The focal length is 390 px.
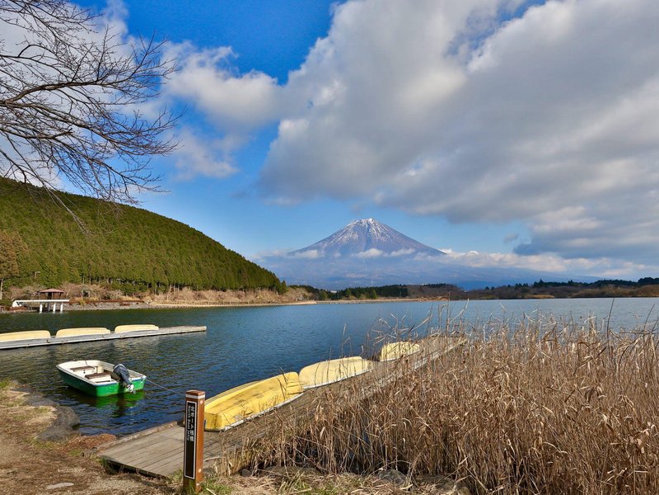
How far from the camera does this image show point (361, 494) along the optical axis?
14.8ft

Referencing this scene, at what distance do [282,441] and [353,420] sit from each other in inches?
49.4

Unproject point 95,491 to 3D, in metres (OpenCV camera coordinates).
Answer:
(-2.88, 3.00, 4.87)

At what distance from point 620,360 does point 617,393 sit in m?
1.01

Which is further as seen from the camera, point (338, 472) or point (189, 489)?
point (338, 472)

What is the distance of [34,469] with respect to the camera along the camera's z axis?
18.3ft

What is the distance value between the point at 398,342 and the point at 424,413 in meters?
1.62

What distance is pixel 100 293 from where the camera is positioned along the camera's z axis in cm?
7686

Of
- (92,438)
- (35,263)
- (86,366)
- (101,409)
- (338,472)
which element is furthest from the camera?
(35,263)

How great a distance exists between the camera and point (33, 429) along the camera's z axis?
754cm

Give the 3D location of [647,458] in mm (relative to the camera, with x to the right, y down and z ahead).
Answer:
(3421, 2266, 4219)

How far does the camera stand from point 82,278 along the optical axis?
262 ft

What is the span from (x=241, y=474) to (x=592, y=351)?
545 cm

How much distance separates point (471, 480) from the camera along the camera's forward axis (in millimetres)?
5249

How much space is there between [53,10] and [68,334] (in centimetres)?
2649

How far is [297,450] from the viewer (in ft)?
20.1

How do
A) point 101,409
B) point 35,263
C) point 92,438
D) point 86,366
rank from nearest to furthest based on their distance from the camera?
point 92,438
point 101,409
point 86,366
point 35,263

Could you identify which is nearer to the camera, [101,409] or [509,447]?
[509,447]

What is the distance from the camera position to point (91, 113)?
19.4 ft

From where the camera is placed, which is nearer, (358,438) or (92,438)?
(358,438)

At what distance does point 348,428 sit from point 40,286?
3158 inches

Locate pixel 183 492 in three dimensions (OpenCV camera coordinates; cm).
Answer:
(-169, 283, 456)

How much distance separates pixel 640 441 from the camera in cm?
389
